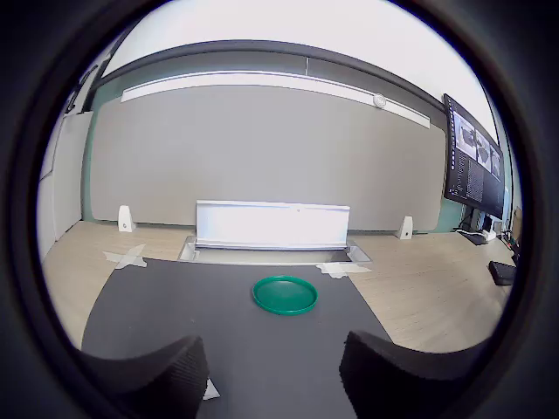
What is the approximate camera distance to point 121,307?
0.721ft

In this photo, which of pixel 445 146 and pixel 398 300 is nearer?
pixel 398 300

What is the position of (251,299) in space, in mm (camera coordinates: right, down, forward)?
(-40, 108, 306)

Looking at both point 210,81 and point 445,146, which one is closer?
point 210,81

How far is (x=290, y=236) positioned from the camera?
50.4 cm

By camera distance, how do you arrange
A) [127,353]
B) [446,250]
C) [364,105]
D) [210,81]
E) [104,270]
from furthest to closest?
1. [446,250]
2. [364,105]
3. [210,81]
4. [104,270]
5. [127,353]

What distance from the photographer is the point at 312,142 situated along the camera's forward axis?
1.506 ft

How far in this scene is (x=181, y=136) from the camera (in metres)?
0.416

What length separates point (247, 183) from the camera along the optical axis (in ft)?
1.540

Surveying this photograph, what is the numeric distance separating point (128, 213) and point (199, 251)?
0.198 metres

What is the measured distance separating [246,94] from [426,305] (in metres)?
0.488

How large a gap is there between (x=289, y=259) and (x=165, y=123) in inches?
14.46

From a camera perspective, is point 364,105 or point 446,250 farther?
point 446,250

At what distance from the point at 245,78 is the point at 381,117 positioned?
296 millimetres

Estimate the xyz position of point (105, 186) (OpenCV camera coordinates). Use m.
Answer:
(-0.420, -0.072, 0.412)

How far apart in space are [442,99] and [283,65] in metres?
0.475

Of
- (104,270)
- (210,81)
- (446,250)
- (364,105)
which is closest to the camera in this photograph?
(104,270)

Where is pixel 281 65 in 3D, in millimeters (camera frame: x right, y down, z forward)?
(-1, -313, 414)

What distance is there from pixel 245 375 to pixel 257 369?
1.5 centimetres

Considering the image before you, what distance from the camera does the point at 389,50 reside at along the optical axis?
0.386 metres

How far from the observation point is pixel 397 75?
0.418 metres

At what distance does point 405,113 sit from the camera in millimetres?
457

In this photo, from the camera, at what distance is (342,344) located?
0.231 meters
